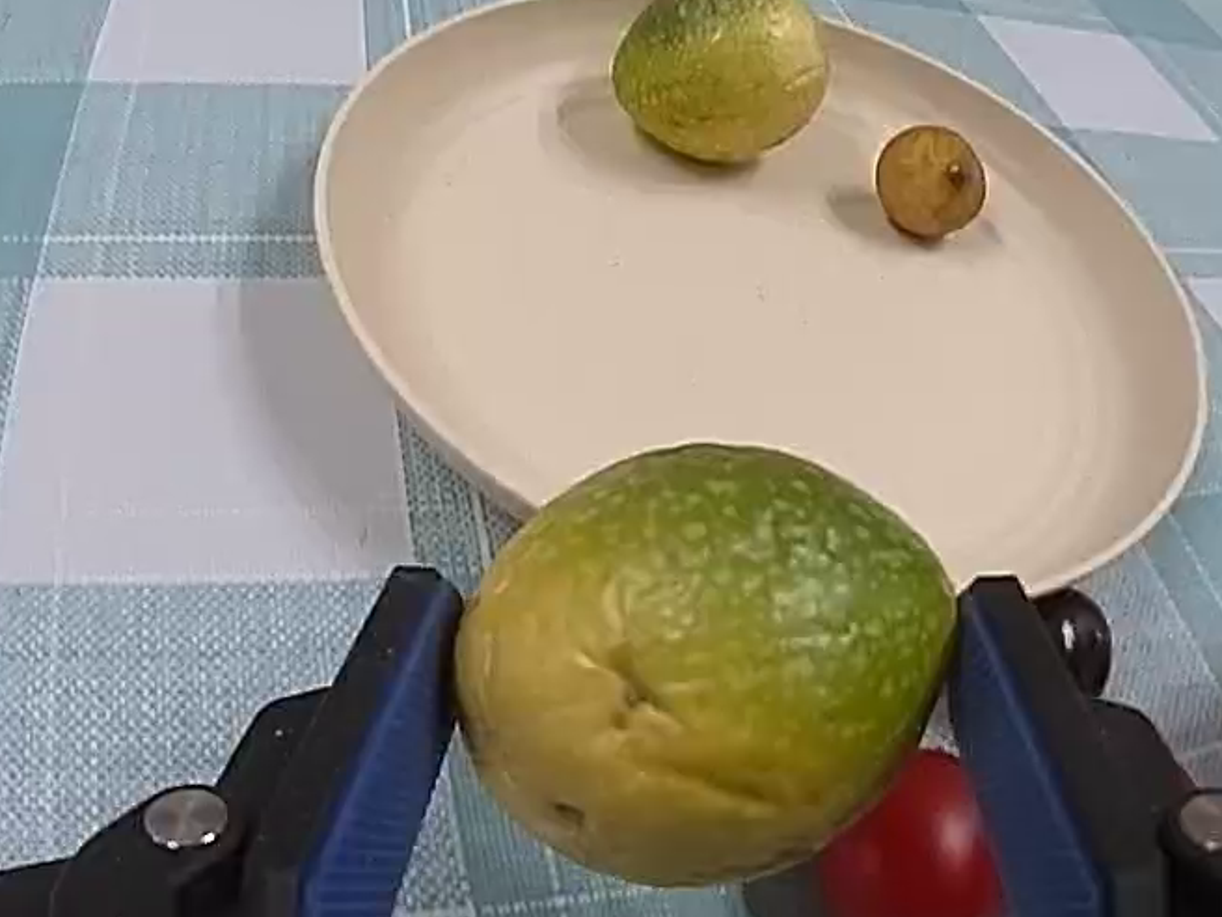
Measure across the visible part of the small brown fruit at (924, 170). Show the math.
Real size ≈ 3.1 cm
Edge pixels: (904, 129), (956, 234)
Size in pixels = sqrt((956 - 904)^2 + (234 - 129)^2) = 117 px
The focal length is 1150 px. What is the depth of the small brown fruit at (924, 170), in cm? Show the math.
Distance from the camera = focal length * real size / size in pixels = 1150 * 3.1 / 117 = 30.5 cm
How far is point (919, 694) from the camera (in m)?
0.11
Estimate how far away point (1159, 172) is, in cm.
39.4
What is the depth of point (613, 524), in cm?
10.9
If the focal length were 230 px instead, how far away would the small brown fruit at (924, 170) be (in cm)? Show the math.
Distance from the camera = focal length * real size / size in pixels = 230 * 3.1 / 117 = 6.1 cm
